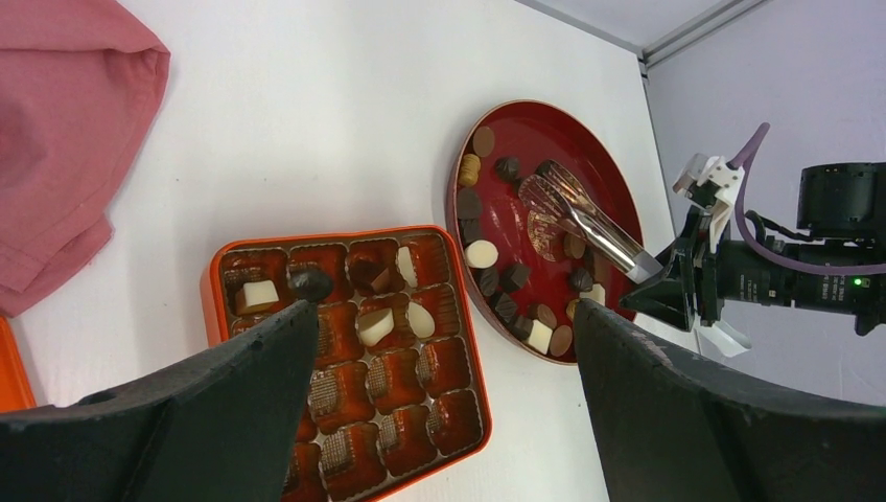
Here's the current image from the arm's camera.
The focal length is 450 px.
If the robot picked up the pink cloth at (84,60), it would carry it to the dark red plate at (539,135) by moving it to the right in the frame.
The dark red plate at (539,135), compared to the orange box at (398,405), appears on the right side in the image.
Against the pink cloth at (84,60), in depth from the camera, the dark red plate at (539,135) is farther.
